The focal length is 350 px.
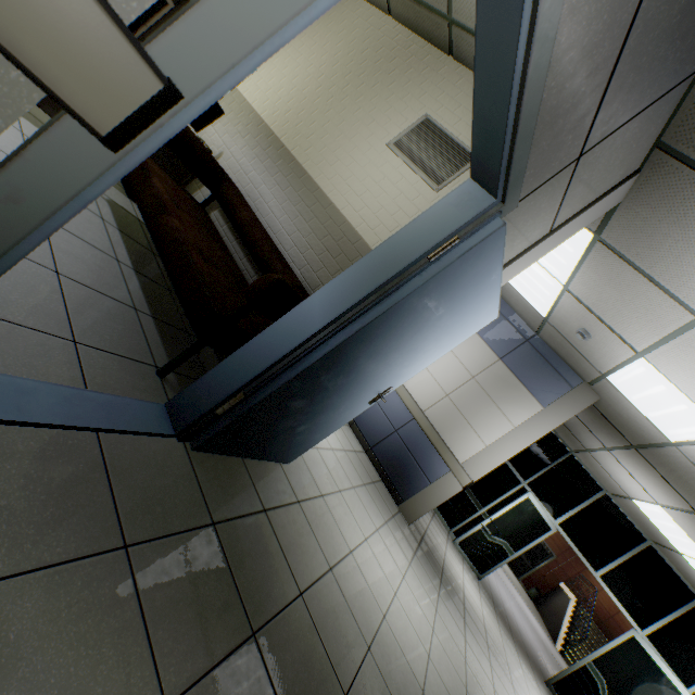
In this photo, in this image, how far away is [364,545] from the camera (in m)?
3.21

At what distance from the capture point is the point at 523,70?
44.9 inches

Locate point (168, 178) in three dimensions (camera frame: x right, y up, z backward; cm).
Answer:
(-156, 147, -303)

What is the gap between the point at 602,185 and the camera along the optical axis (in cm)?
226

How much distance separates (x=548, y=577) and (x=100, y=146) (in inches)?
907

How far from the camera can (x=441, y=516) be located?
8008 mm

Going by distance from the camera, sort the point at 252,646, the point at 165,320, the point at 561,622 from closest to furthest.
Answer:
the point at 252,646 < the point at 165,320 < the point at 561,622

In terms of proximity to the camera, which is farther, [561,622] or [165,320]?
[561,622]

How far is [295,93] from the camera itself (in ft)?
12.3

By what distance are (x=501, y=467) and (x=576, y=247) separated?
6.06 meters

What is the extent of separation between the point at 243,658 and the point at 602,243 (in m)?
3.81

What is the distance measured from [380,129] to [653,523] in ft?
25.8

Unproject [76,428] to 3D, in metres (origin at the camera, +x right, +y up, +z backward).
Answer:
(-1.08, -0.32, -1.39)

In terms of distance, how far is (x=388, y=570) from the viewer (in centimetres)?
334

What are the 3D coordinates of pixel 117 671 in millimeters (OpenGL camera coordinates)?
(-676, -954, -1022)

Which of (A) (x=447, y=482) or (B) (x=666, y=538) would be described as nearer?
(A) (x=447, y=482)

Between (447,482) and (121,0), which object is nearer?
(121,0)

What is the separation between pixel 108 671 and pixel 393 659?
83.4 inches

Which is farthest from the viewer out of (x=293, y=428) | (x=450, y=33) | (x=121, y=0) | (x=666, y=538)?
(x=666, y=538)

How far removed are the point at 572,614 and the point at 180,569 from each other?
1937 cm

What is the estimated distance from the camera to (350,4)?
154 inches

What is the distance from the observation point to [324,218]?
3119 millimetres

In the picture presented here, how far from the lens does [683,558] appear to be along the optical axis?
19.6ft
